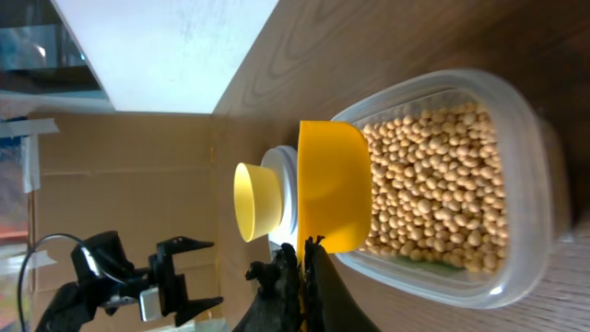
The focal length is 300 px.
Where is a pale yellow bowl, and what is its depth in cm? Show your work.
Location: (256, 187)
Edge pixels: (258, 166), (258, 237)
Apparent size = 237 − 166 = 71 px
Actual size ≈ 10.2 cm
Depth = focal length × actual size ÷ apparent size = 300 × 10.2 ÷ 71 = 43.1 cm
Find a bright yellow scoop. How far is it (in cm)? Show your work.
Location: (335, 161)
Edge pixels: (334, 122), (334, 252)
Apparent size = 252 − 122 = 130 px
Actual size ≈ 5.5 cm
Depth = focal length × actual size ÷ apparent size = 300 × 5.5 ÷ 130 = 12.7 cm
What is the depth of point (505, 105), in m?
0.121
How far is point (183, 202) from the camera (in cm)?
117.2
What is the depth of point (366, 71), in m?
0.311
